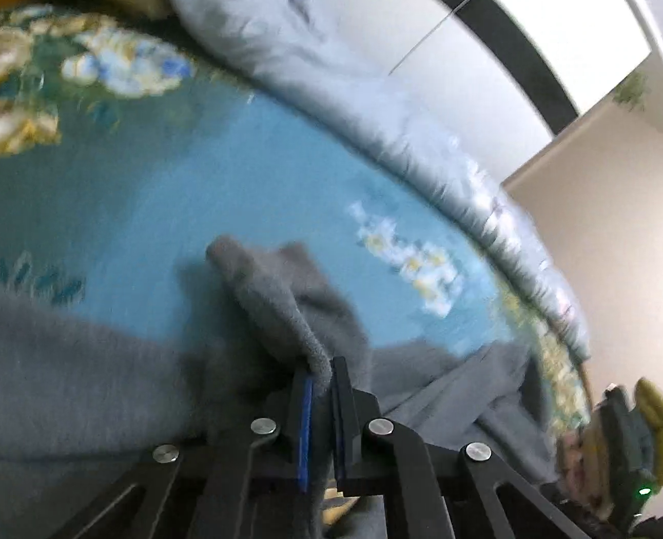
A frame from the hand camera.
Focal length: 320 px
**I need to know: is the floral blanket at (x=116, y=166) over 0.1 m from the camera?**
Yes

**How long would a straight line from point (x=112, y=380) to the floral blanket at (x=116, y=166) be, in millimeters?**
Roughly 165 mm

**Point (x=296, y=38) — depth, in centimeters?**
Roughly 42.2 cm

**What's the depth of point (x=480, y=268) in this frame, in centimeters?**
Roughly 55.4 cm

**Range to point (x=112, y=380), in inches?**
Roughly 4.8 in

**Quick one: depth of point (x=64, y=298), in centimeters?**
Roughly 12.8 cm

